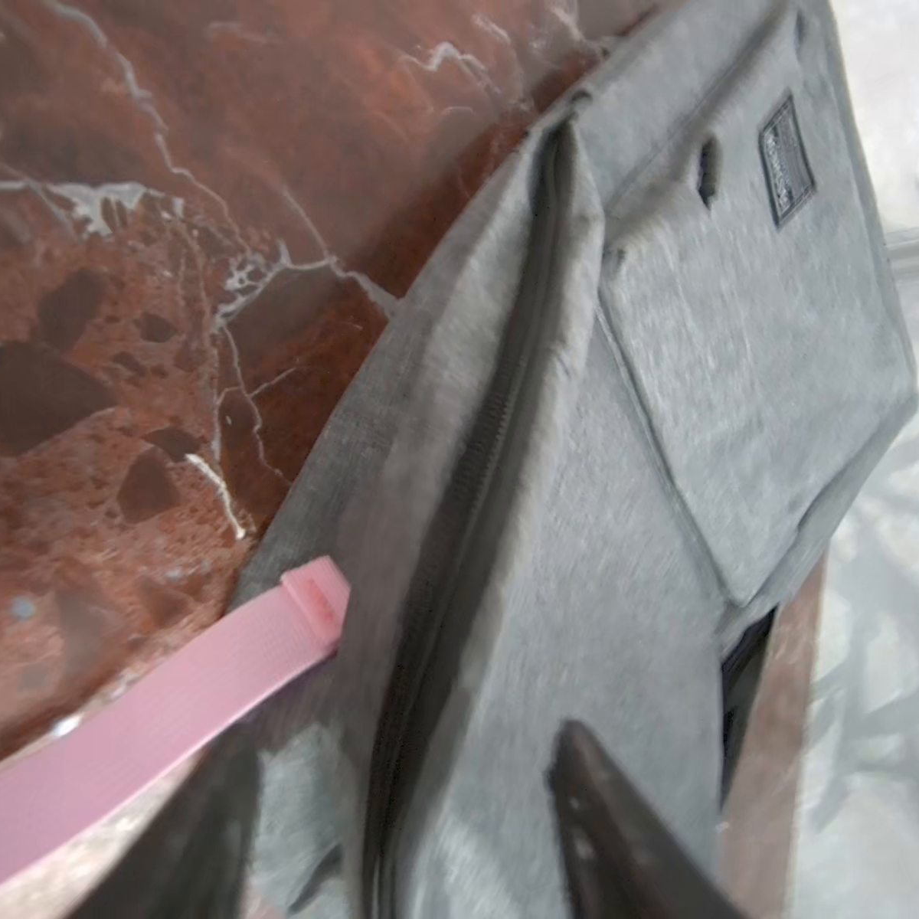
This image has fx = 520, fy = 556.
tool tip to the grey fabric @ (723,384) along axis:
15.0cm
left or right from the fingertips to the grey fabric @ (723,384):
right
Camera frame vertical offset sign from the gripper axis for the grey fabric @ (723,384):
up
